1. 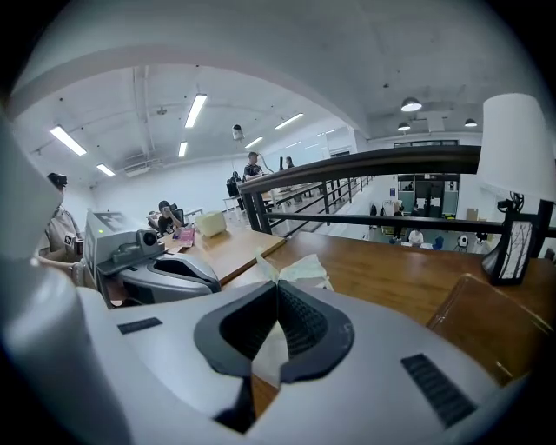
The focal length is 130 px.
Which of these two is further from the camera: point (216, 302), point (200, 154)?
point (200, 154)
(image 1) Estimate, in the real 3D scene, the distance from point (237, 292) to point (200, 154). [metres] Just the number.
6.206
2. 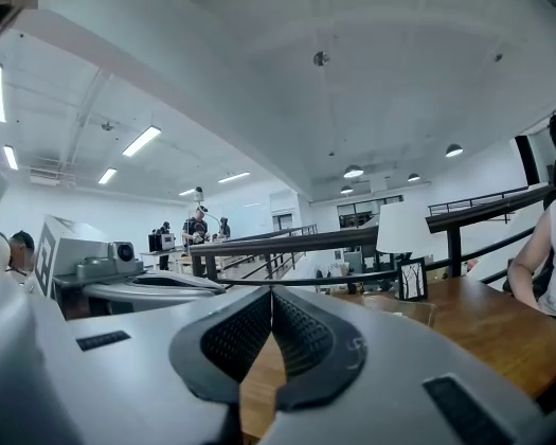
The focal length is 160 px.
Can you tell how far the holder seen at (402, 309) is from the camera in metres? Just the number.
0.431
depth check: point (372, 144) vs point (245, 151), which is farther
point (372, 144)
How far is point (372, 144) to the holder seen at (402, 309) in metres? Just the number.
5.033
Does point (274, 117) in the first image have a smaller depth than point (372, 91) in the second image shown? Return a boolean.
false
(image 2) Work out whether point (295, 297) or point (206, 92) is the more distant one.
point (206, 92)
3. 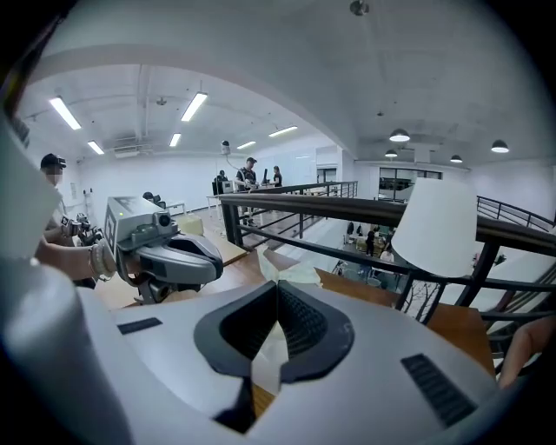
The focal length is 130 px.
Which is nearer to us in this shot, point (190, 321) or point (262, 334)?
point (190, 321)
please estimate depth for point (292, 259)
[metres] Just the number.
0.593
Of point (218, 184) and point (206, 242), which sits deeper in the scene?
point (218, 184)
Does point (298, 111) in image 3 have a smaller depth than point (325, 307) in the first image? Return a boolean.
false
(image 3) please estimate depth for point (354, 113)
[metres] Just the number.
2.688
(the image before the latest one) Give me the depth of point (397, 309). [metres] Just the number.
0.439
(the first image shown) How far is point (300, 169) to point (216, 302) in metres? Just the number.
0.543
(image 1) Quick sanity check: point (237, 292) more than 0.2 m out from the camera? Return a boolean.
false
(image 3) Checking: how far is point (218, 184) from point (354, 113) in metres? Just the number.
4.525
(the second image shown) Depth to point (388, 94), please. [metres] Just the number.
2.240
